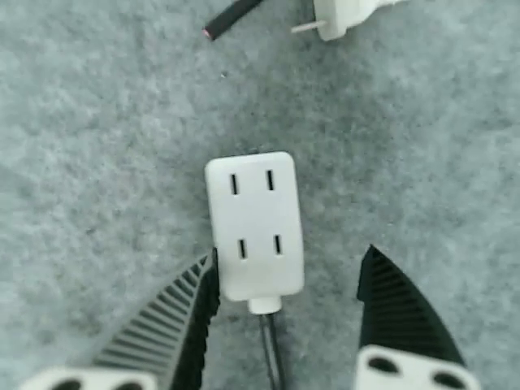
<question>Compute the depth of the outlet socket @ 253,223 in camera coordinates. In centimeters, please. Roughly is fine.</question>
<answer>13 centimeters.</answer>
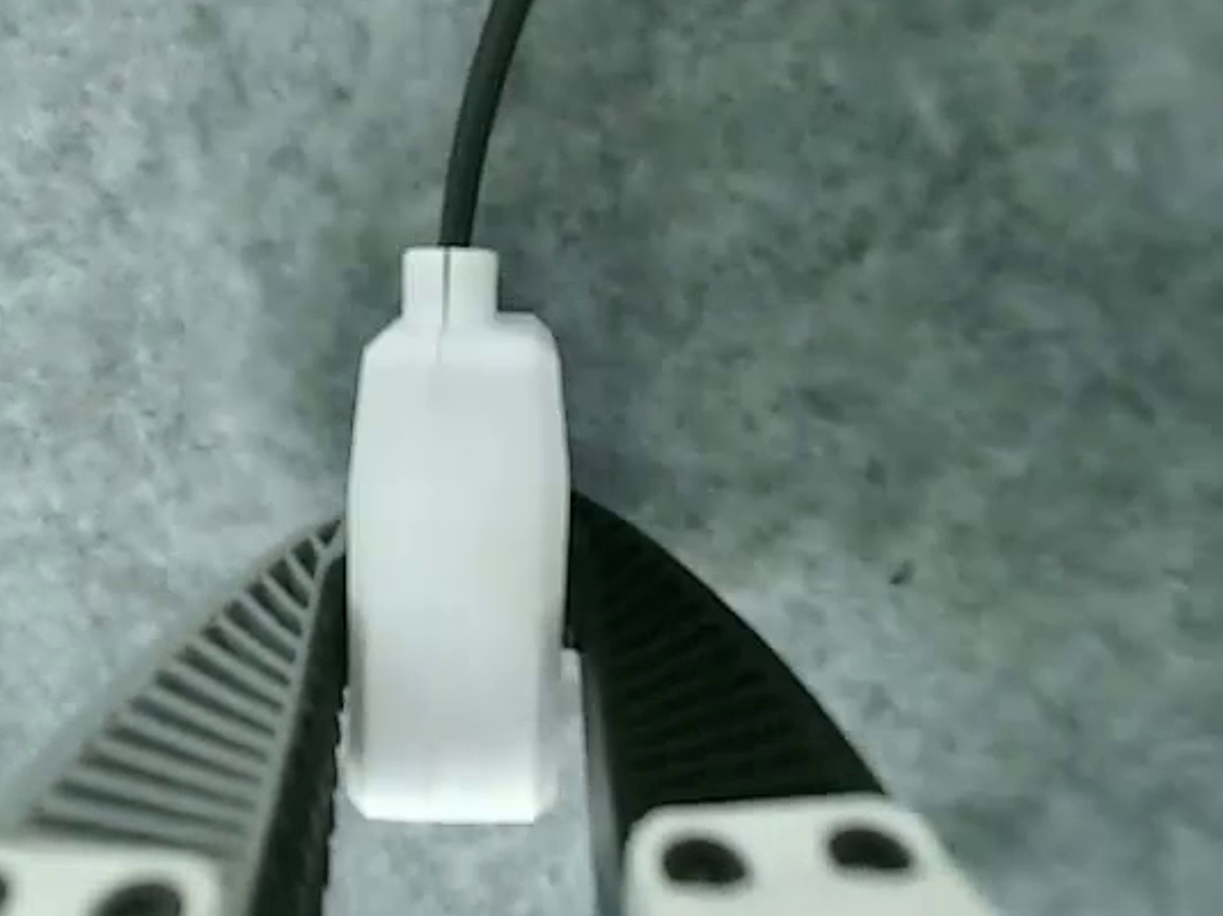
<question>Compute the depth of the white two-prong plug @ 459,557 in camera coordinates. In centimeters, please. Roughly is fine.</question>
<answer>10 centimeters.</answer>
